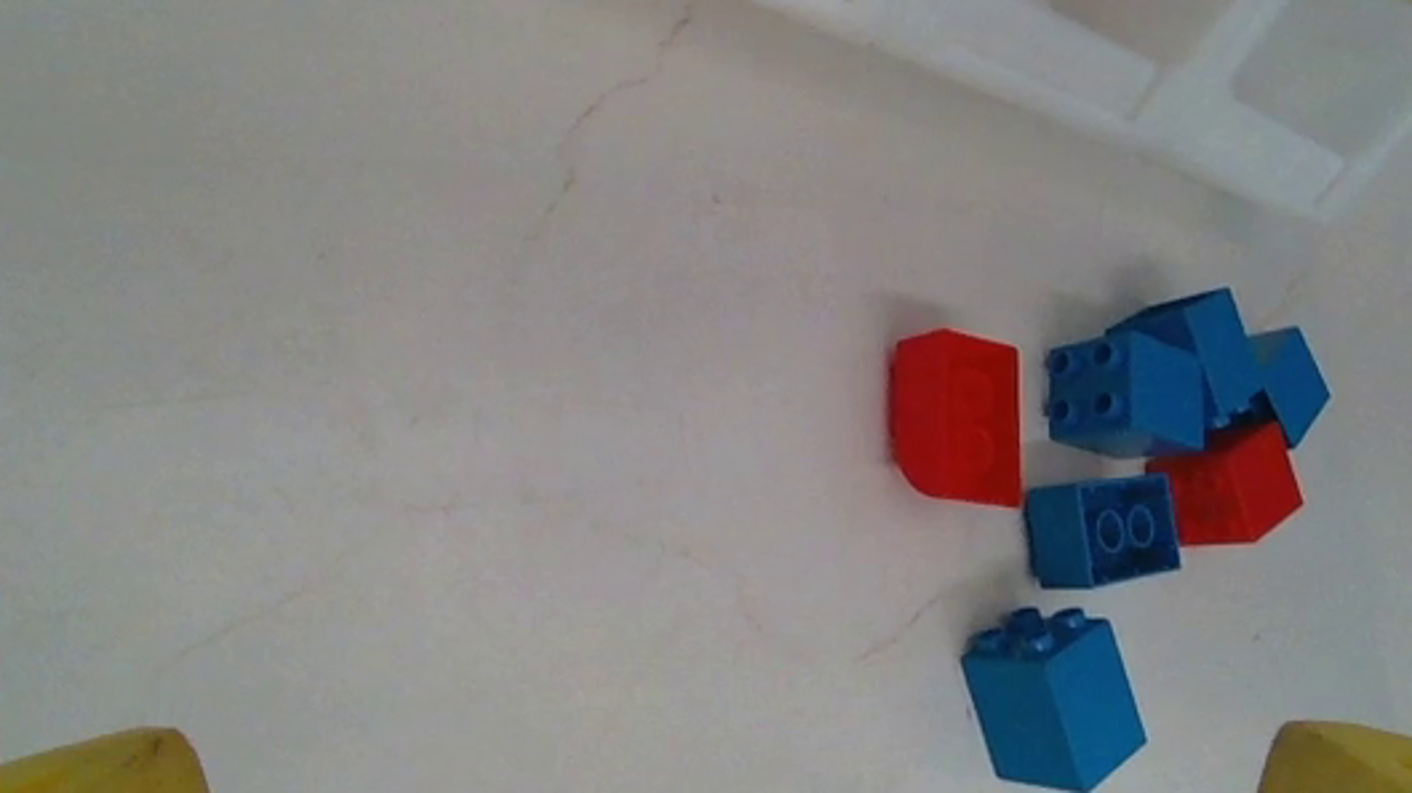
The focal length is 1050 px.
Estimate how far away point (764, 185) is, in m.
0.29
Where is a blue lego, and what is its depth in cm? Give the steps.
Pixel: (1050, 687)
Opposite edges: (1024, 608), (1082, 792)
Apparent span = √((1082 - 1024)² + (792 - 608)²) = 193 px
Real span ≈ 5.2 cm
Distance = focal length × real span / apparent span = 1050 × 5.2 / 193 = 28.3 cm
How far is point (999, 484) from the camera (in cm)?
29.4
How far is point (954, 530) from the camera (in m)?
0.31
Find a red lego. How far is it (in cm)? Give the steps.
Pixel: (951, 380)
Opposite edges: (955, 332), (955, 497)
Apparent span = 497 - 332 = 165 px
Real span ≈ 4.6 cm
Distance = focal length × real span / apparent span = 1050 × 4.6 / 165 = 29.3 cm
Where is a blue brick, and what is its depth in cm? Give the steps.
Pixel: (1122, 391)
Opposite edges: (1046, 401), (1201, 390)
Apparent span = √((1201 - 1046)² + (401 - 390)²) = 155 px
Real span ≈ 5.1 cm
Distance = focal length × real span / apparent span = 1050 × 5.1 / 155 = 34.5 cm
